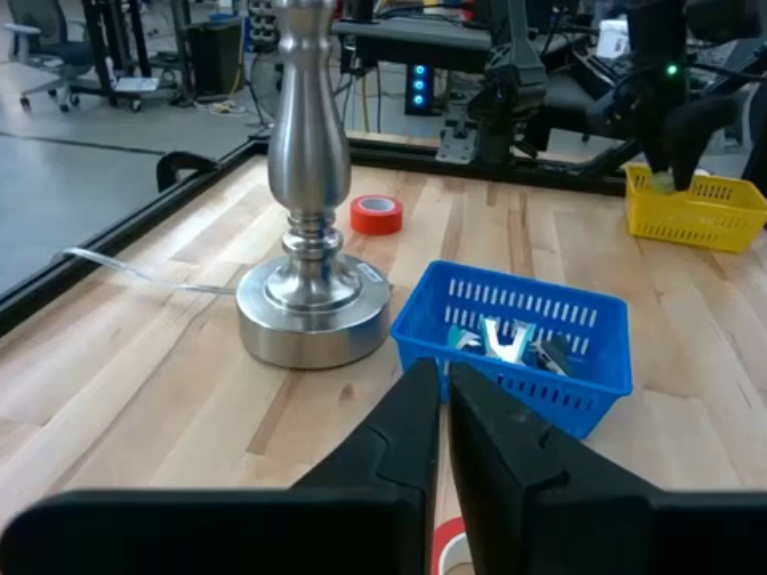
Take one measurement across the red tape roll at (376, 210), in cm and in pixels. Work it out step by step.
True size ≈ 5.9 cm
Opposite edges: (350, 214), (401, 214)
Size in pixels = 401 − 350 = 51 px
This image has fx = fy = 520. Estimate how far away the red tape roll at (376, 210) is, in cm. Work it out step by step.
Depth = focal length × true size ÷ size in pixels = 520 × 5.9 ÷ 51 = 60.2 cm
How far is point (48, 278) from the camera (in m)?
0.449
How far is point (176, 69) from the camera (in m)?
3.885
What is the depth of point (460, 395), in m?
0.089
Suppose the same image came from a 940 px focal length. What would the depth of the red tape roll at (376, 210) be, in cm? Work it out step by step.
Depth = focal length × true size ÷ size in pixels = 940 × 5.9 ÷ 51 = 108.7 cm
